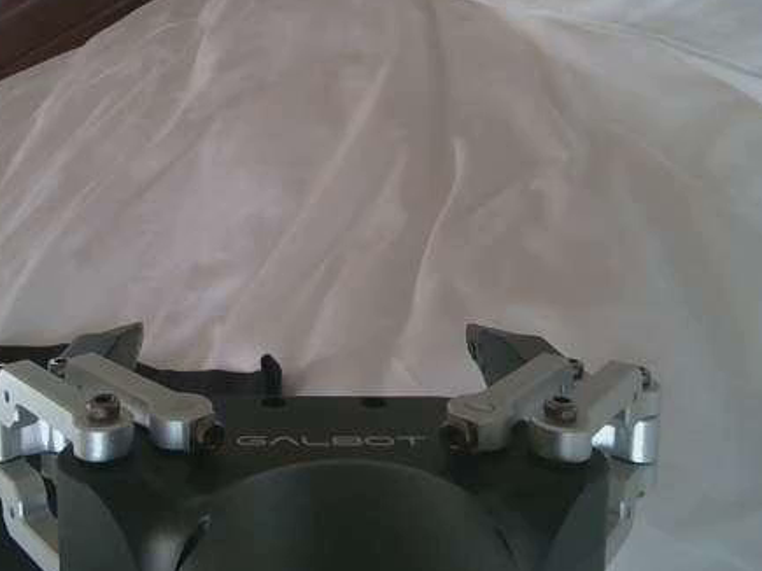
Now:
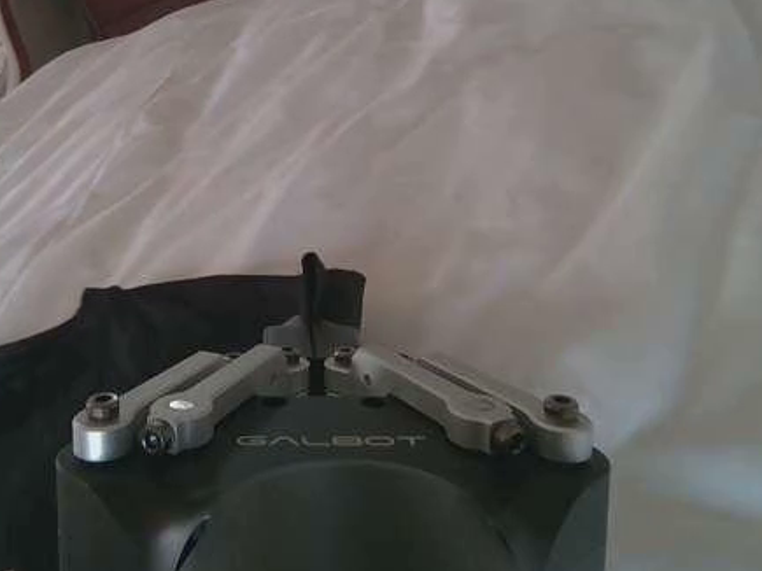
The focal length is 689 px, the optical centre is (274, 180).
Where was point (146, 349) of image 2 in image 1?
out of view
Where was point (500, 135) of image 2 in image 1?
[226, 173]
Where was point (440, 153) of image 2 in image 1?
[178, 197]
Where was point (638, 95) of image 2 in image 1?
[332, 120]
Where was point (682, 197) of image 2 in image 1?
[344, 207]
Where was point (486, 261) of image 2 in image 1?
[196, 292]
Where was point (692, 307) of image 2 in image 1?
[331, 303]
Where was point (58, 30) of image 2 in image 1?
out of view
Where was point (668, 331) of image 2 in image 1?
[311, 328]
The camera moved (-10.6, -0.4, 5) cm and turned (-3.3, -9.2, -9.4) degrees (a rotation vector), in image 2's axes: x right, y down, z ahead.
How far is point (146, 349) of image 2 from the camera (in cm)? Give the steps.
Same point in image 1: out of view, so can't triangulate
Estimated depth ≈ 42.1 cm
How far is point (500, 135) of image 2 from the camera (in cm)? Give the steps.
Same point in image 1: (226, 173)
Lens distortion: small
Corrected for the turn = (226, 173) rotated by (3.3, 9.2, 9.4) degrees = (342, 135)
Shift in x = 342 - 500 = -158 px
Pixels from centre = 342 - 274 = 68 px
Depth = (focal length · move right - pixels from centre · move ahead) / shift = (689 · (-10.6) - 68 · 5) / (-158) = (-7303.4 - 340) / (-158) = -7643.4 / (-158) = 48.4 cm
